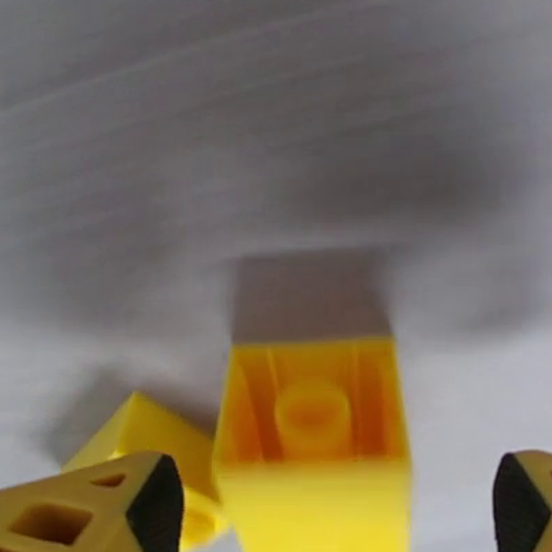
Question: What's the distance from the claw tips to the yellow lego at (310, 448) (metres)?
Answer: I'd put it at 0.013 metres.

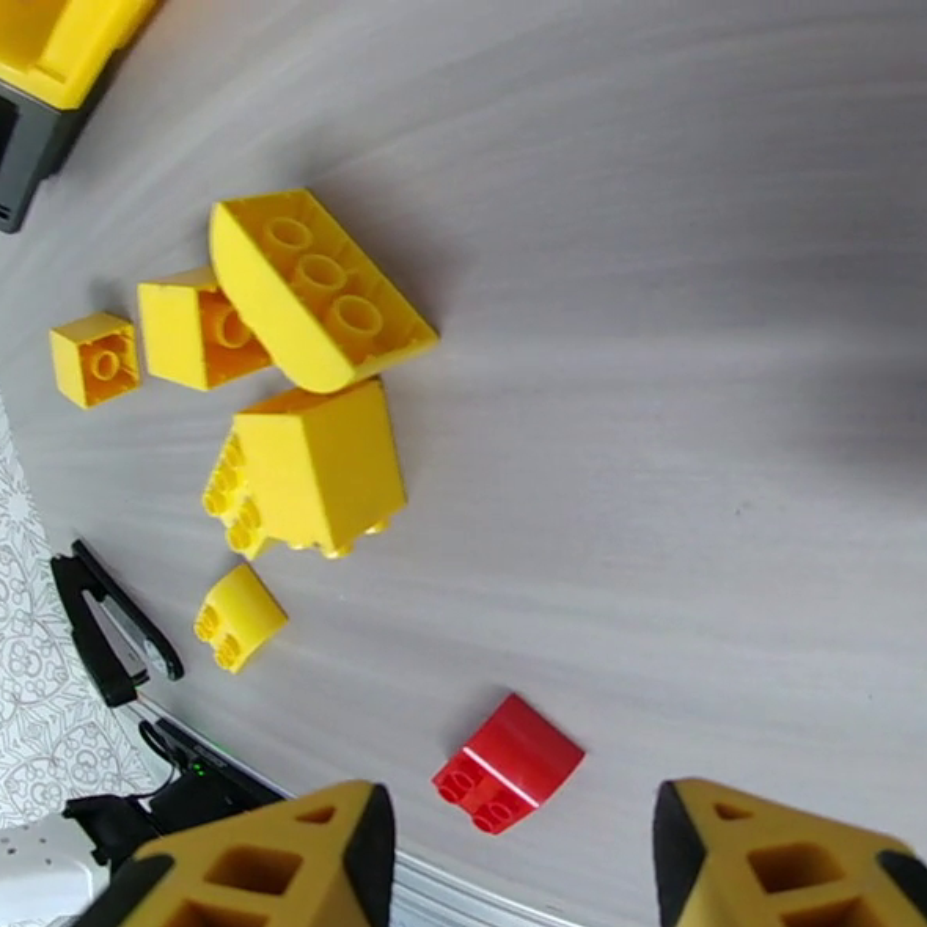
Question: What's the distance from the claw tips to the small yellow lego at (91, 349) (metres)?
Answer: I'd put it at 0.268 metres.

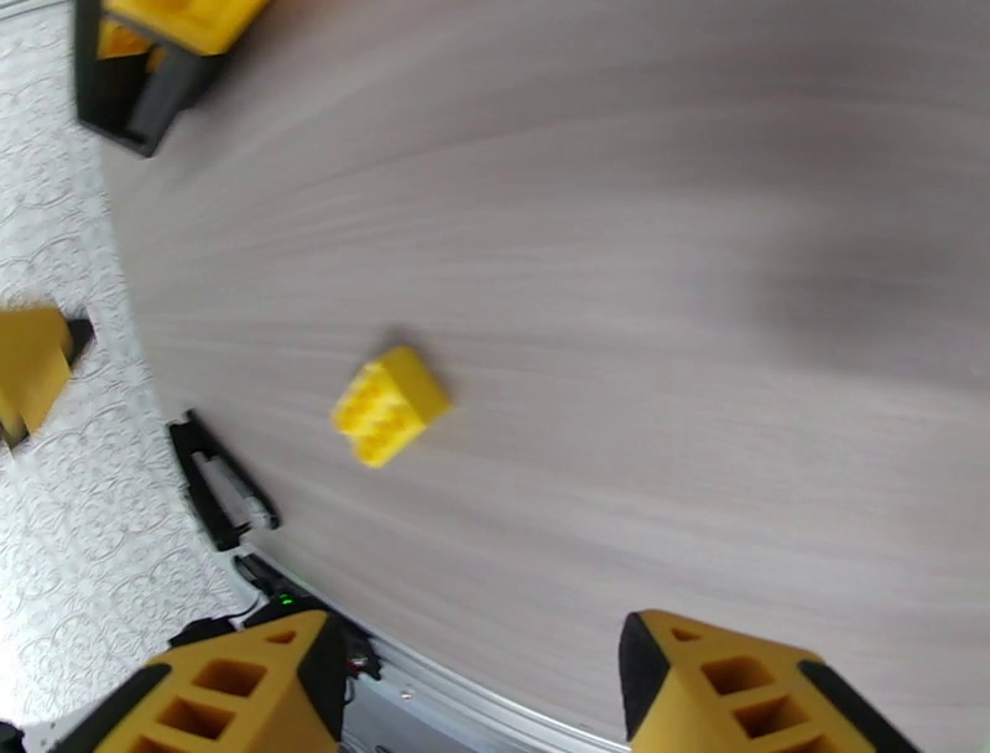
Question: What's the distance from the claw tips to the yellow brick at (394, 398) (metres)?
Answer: I'd put it at 0.122 metres.

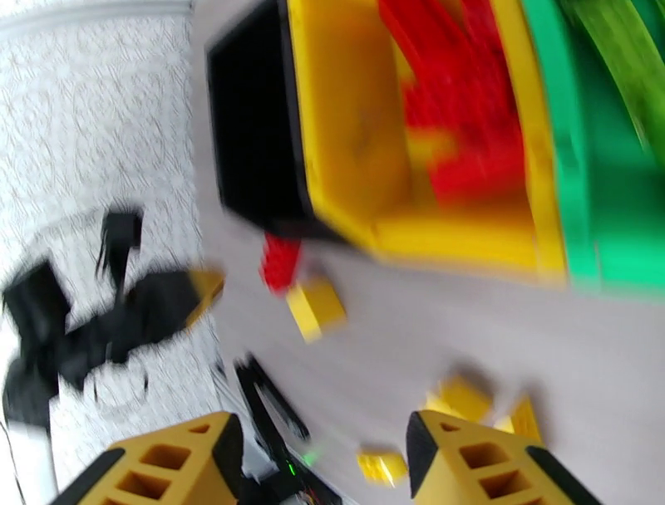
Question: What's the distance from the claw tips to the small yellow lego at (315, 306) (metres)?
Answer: I'd put it at 0.209 metres.

